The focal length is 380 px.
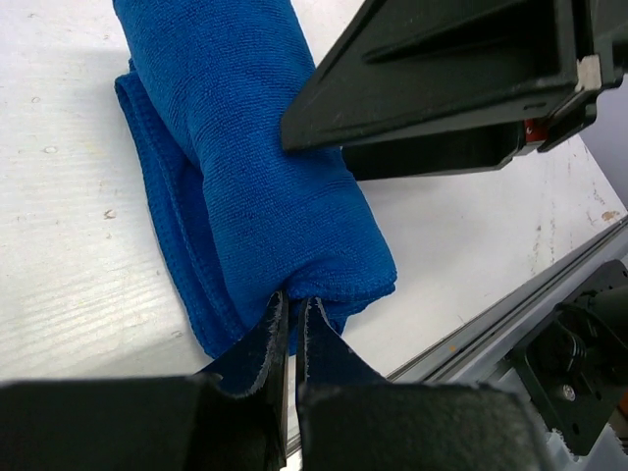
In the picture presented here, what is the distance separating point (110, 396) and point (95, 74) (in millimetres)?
192

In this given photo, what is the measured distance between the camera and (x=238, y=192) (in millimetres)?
129

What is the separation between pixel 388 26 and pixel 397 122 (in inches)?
1.15

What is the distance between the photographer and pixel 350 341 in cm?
19.0

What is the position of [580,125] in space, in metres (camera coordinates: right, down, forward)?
(0.082, -0.036, 0.119)

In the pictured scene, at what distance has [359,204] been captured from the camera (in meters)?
0.145

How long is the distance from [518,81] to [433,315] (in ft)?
0.507

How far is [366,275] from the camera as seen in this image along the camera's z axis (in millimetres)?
139

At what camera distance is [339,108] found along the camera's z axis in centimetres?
11.7

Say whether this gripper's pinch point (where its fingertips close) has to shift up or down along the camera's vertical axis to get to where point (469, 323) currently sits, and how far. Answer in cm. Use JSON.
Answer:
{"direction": "down", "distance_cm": 2.8}

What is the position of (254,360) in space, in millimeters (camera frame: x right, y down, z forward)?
(-15, 27, 85)

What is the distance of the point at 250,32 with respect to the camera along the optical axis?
133 mm

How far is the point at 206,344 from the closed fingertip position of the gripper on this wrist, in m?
0.041

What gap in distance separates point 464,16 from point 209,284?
0.420 feet

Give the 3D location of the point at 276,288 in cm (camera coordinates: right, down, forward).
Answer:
(-1.5, 1.7, 13.3)

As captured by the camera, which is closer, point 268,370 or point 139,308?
point 268,370

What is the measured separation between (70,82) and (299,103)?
0.118m

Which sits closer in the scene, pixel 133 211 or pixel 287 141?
pixel 287 141

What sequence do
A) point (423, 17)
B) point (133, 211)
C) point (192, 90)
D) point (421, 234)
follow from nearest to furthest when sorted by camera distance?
point (423, 17), point (192, 90), point (133, 211), point (421, 234)

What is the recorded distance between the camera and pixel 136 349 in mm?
143

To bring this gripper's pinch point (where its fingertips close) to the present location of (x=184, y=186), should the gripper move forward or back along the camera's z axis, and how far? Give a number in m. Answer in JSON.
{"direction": "forward", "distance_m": 0.023}

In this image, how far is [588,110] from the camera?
0.375 feet

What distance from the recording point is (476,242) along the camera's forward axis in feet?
0.890

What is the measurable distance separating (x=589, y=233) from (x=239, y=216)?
0.372m

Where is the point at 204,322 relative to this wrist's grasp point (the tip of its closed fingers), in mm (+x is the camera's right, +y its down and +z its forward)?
(-38, 9, 5)

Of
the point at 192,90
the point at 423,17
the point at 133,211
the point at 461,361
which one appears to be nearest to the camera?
the point at 423,17

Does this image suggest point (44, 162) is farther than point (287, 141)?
Yes
